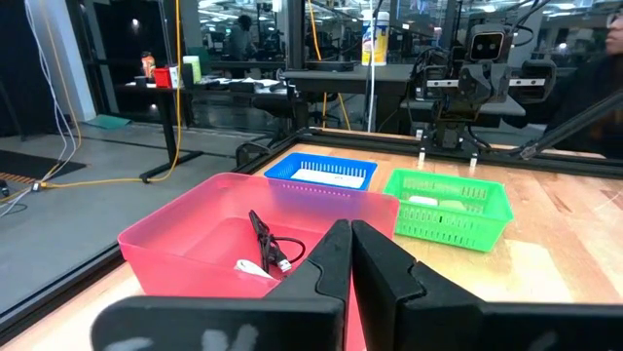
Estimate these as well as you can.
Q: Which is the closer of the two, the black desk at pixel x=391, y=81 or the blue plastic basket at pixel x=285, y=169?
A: The blue plastic basket.
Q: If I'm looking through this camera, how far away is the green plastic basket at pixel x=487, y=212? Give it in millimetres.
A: 447 mm.
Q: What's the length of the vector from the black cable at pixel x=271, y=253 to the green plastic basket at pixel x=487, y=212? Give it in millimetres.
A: 311 mm.
